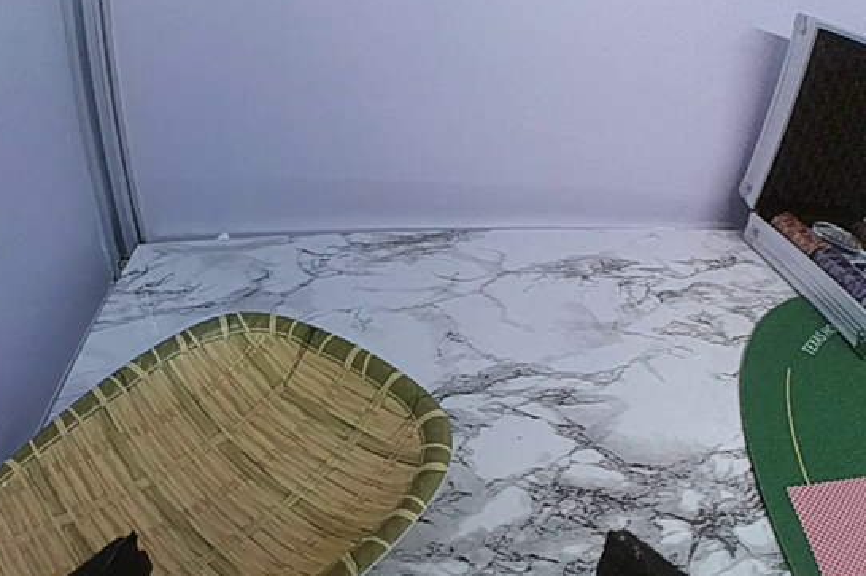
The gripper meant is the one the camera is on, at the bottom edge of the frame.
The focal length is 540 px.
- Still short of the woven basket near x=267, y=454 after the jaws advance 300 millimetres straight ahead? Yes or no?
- no
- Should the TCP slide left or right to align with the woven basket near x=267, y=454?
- left
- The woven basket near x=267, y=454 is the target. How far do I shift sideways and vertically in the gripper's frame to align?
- 50 millimetres to the left, then 89 millimetres down
